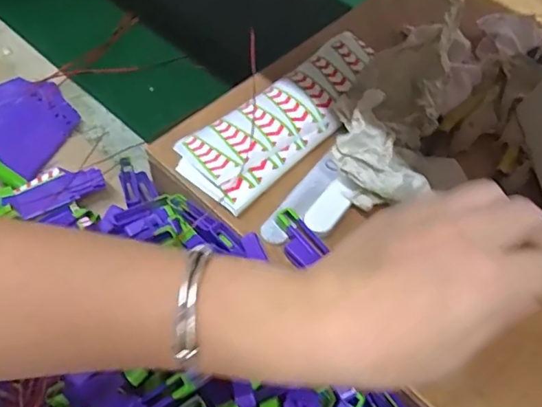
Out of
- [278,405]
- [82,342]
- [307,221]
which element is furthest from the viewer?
[307,221]

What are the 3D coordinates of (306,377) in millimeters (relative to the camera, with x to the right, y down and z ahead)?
(15, 73, 212)

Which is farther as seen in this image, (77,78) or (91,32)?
(91,32)

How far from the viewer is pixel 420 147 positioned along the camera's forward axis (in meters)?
0.375

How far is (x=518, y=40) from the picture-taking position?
42.6 cm

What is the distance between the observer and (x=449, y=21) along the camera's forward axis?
0.366m

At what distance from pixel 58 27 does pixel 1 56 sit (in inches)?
5.47

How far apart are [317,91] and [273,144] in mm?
62

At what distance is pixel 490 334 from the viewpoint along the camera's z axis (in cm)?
23.3

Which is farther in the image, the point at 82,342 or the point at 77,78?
the point at 77,78

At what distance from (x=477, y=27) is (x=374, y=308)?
34.2cm

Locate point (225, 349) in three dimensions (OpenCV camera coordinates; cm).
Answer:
(-1.8, 5.9, 20.4)

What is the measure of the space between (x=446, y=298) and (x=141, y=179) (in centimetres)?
28.6

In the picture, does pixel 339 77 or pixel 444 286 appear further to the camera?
pixel 339 77

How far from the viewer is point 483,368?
0.970 ft

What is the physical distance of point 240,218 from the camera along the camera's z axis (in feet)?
1.118

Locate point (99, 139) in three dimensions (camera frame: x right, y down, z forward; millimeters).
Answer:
(-152, -57, 446)

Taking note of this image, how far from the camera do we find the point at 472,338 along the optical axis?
22.7 cm

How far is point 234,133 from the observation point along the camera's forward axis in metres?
0.363

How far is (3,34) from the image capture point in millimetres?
511

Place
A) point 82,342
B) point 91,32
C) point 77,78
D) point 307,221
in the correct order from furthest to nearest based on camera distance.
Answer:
1. point 91,32
2. point 77,78
3. point 307,221
4. point 82,342

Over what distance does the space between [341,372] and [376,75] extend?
0.243 metres

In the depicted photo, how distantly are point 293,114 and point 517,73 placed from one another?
177 millimetres
